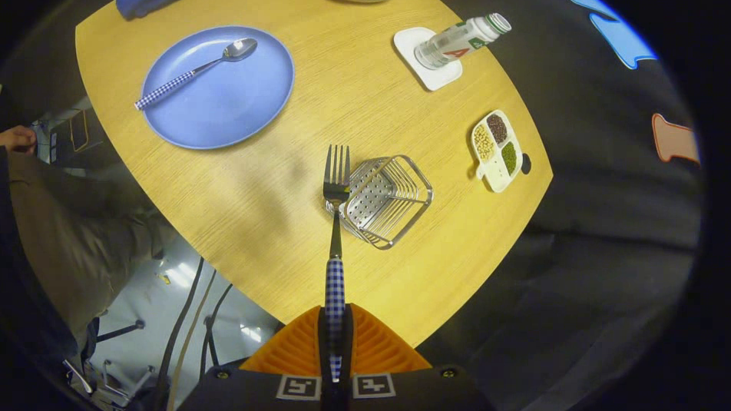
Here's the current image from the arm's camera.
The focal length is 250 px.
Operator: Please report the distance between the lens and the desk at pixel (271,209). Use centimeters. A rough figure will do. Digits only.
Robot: 31
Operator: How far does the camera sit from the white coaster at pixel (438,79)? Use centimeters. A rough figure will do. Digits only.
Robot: 39
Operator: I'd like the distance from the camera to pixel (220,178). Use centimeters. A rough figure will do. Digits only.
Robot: 28
